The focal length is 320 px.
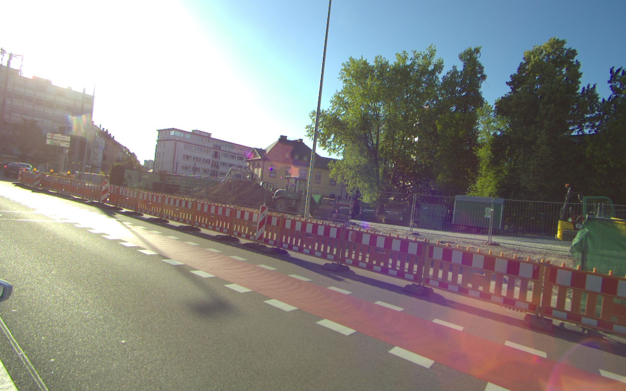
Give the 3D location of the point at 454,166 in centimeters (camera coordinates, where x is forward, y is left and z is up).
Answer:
(3156, -1378, 355)

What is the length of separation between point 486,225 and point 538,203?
20.3 feet

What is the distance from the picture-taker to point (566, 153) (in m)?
25.0

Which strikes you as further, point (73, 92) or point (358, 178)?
point (73, 92)

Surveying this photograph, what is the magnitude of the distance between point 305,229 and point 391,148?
44.7 m

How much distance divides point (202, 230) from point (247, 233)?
1736 mm

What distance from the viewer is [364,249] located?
11521 millimetres

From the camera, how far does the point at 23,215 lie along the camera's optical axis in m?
10.2

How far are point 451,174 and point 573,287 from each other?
89.1 feet

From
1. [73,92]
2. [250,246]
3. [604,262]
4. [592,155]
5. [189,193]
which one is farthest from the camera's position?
[73,92]

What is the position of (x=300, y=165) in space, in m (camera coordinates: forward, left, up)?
(73.45, 3.16, 8.45)

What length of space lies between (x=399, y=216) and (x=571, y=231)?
600 inches

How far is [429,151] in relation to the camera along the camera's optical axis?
45.2 m

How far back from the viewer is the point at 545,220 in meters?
27.1

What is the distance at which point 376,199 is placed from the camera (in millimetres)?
40058

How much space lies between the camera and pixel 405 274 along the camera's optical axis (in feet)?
24.2

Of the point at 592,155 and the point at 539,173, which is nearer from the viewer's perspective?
the point at 592,155

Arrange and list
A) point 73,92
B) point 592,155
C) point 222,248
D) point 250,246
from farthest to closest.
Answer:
point 73,92 → point 592,155 → point 250,246 → point 222,248

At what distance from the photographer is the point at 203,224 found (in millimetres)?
13923

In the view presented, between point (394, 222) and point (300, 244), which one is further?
point (394, 222)

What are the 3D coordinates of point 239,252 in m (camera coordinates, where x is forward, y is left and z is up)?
(8.92, 2.08, -1.28)

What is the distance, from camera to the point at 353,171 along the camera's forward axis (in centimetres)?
3883

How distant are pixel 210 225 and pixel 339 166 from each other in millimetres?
23506
